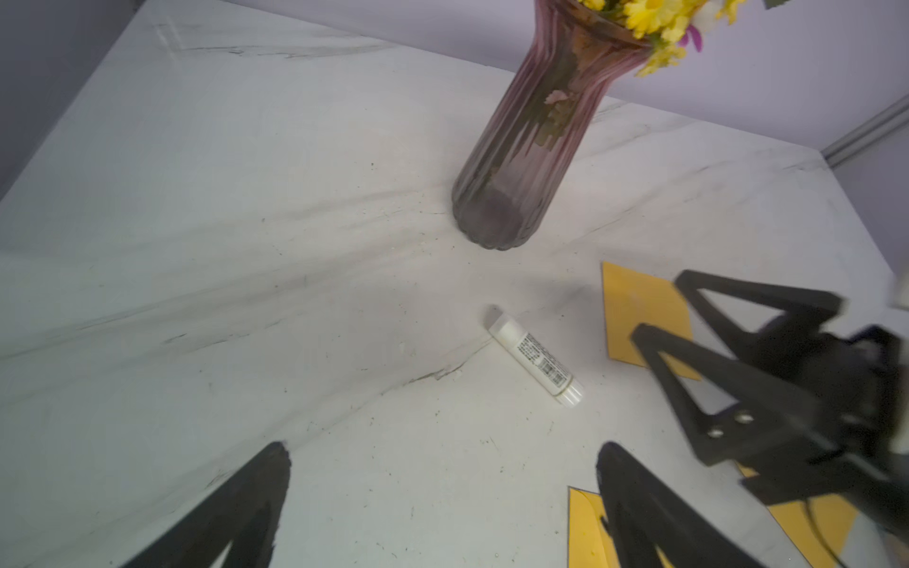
The small translucent white cap seen at [569, 397] on the left side of the tool?
Answer:
no
Please say whether the white plastic glue stick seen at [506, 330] lies to the right of the robot's hand.
Answer:
yes
Going 28 cm along the direction the fingers point: short of the white plastic glue stick still?
Answer:
no
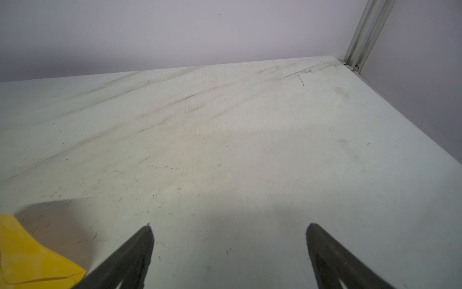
The yellow envelope on the left side of the tool?
Answer:
yes
